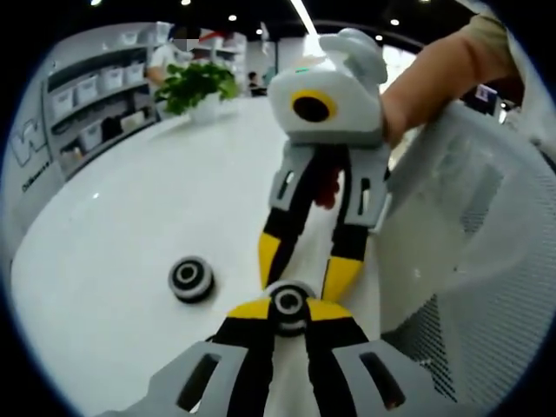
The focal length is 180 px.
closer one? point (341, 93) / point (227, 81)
point (341, 93)
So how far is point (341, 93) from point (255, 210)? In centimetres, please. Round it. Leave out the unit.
17
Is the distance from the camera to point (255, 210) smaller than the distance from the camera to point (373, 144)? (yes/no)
no
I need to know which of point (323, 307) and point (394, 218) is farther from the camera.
point (394, 218)
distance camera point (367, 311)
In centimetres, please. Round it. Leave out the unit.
13
